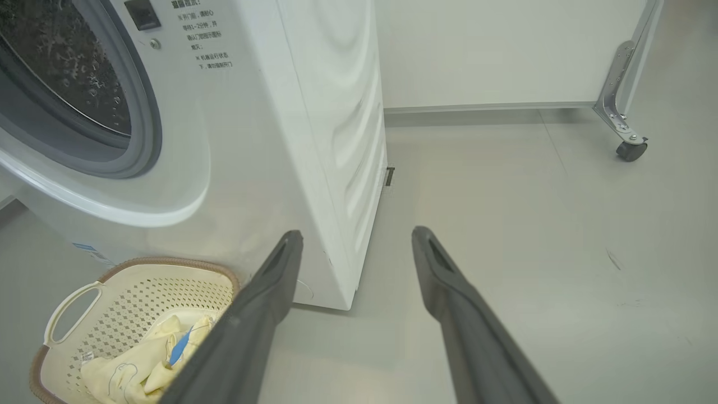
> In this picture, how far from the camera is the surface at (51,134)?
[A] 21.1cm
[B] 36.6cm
[B] 36.6cm
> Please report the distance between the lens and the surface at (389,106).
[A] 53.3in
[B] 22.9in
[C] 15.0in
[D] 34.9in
[D] 34.9in
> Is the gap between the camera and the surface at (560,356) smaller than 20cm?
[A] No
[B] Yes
[A] No
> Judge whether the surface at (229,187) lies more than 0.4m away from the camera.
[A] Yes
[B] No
[B] No
